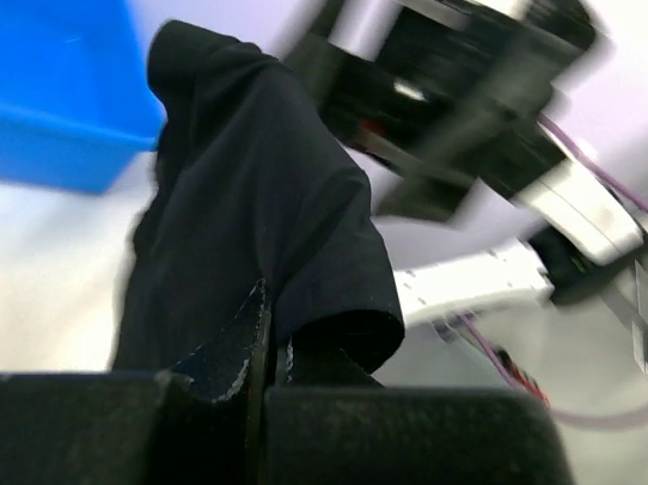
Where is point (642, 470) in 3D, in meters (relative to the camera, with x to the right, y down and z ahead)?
(0.719, 0.515, 1.092)

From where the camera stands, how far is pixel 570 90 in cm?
66.0

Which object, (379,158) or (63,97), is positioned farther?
(63,97)

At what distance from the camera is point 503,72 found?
225 mm

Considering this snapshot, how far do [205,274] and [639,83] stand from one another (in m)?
0.707

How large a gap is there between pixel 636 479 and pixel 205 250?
1.327m

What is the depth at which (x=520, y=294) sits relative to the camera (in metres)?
0.537

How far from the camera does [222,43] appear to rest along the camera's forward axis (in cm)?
17.4

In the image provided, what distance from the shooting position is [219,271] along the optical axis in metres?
0.148

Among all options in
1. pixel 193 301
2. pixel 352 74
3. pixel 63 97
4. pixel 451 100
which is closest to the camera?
pixel 193 301

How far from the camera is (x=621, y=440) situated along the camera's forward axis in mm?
1065

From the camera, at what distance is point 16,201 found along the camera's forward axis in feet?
1.651

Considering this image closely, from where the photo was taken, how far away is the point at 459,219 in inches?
10.10

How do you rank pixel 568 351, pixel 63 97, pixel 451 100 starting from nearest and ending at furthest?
pixel 451 100, pixel 63 97, pixel 568 351

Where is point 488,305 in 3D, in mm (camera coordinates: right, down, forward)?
(188, 72, 548)

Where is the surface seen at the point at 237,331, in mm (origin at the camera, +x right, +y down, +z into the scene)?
(-19, 19, 101)

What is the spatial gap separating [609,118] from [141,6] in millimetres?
720

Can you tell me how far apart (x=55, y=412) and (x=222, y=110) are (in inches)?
5.93

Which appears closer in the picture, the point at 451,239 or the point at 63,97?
the point at 63,97

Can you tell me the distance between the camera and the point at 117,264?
1.768 feet

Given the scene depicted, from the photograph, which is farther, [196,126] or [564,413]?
[564,413]

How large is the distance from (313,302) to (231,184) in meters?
0.064

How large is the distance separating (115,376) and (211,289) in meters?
0.116
